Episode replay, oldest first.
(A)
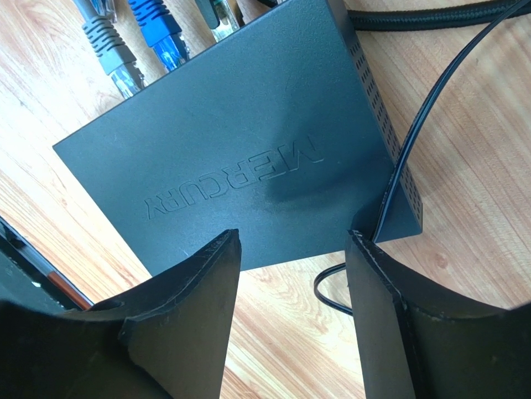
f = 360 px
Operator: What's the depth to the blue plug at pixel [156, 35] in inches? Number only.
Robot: 5.7
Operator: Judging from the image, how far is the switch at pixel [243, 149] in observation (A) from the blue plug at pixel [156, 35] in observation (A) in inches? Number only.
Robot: 2.2
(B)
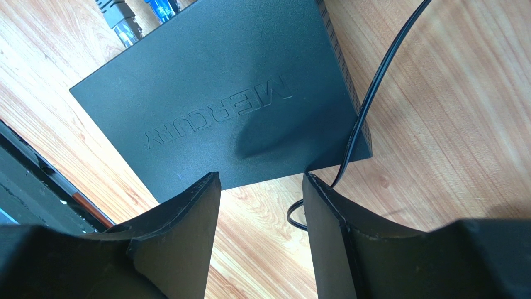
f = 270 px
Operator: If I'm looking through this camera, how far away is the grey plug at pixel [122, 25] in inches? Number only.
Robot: 5.5
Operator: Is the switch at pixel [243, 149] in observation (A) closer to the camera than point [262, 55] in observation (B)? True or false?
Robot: False
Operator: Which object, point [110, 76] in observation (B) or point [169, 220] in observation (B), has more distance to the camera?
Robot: point [110, 76] in observation (B)
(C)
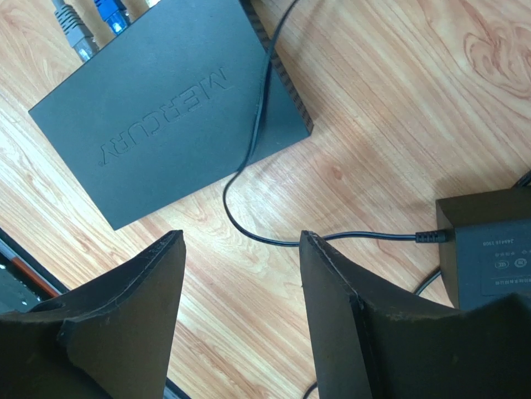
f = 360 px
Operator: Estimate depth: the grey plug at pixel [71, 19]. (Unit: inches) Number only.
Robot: 7.8
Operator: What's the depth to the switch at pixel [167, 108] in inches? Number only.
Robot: 8.1
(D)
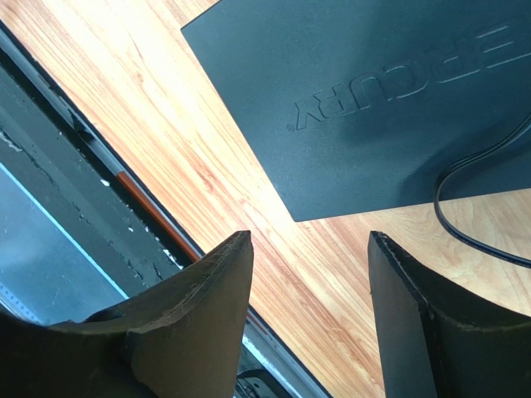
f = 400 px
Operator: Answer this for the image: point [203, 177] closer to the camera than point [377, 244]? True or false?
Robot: False
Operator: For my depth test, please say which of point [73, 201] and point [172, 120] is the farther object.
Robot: point [73, 201]
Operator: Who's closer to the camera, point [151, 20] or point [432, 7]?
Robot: point [432, 7]
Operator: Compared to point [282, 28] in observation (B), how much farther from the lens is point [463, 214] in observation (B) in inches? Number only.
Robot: 1.8
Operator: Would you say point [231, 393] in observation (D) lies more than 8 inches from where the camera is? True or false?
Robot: False
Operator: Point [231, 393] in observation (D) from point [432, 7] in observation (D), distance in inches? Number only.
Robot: 5.0
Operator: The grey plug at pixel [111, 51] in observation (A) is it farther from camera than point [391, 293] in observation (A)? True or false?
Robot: True
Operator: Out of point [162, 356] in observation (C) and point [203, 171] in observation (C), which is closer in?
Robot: point [162, 356] in observation (C)
